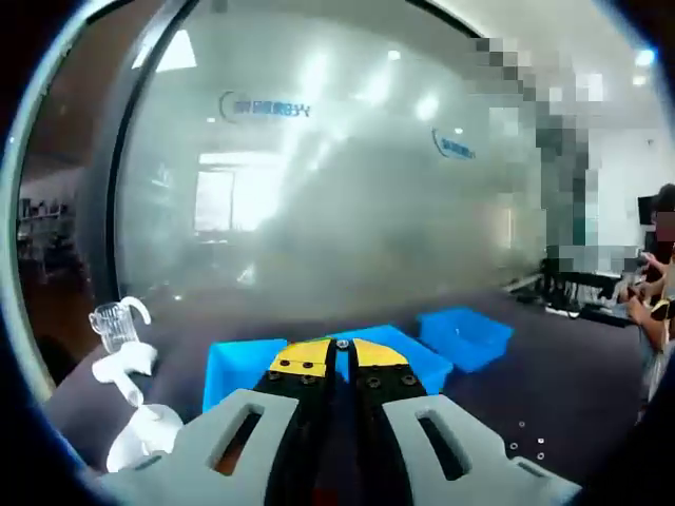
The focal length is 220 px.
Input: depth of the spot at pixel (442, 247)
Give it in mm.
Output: 684 millimeters
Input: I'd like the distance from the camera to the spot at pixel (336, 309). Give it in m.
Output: 0.580 meters
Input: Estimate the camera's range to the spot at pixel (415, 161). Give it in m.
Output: 0.618 meters
